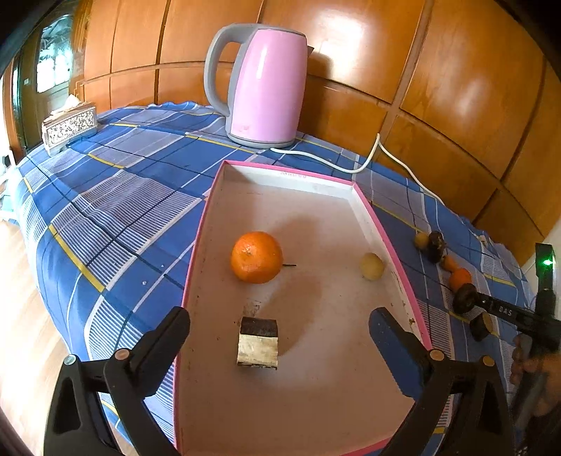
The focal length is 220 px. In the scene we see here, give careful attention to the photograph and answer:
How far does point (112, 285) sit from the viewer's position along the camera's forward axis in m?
0.14

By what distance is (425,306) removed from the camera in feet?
0.68

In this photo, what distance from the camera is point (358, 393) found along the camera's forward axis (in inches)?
4.98

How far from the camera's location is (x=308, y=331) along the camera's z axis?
0.16 metres

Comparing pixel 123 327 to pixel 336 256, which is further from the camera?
pixel 336 256

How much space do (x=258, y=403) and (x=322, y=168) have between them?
356 mm

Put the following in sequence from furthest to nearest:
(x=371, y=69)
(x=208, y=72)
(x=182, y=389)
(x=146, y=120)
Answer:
(x=146, y=120)
(x=371, y=69)
(x=208, y=72)
(x=182, y=389)

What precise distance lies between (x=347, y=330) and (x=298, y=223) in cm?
12.8

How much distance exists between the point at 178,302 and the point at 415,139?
57.6cm

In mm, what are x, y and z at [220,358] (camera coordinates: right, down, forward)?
(-40, 78, 130)

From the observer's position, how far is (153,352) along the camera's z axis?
65 mm

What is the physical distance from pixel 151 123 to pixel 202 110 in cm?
16.1

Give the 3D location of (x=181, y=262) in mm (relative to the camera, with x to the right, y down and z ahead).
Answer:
(-86, 16, 177)

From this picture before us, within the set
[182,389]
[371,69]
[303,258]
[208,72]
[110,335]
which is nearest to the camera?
[182,389]

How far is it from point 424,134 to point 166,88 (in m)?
0.82

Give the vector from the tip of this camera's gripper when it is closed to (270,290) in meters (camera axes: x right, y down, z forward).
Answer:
(-0.006, 0.004, 0.046)

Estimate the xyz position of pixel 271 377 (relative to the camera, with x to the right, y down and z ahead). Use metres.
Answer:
(-0.005, 0.091, 0.128)

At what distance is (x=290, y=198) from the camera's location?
10.73 inches

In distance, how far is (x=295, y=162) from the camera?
1.177 ft

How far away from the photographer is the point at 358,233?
0.25 meters

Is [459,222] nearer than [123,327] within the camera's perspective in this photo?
No

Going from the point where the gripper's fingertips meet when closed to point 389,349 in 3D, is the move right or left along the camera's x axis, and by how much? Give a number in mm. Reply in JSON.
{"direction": "right", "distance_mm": 49}

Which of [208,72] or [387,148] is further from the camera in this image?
[387,148]

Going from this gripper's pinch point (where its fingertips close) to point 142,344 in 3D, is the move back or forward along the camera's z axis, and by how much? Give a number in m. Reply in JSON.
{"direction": "back", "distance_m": 0.065}

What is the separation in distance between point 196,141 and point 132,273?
0.31 meters

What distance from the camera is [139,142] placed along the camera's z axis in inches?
13.45

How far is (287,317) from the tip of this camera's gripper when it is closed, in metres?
0.04
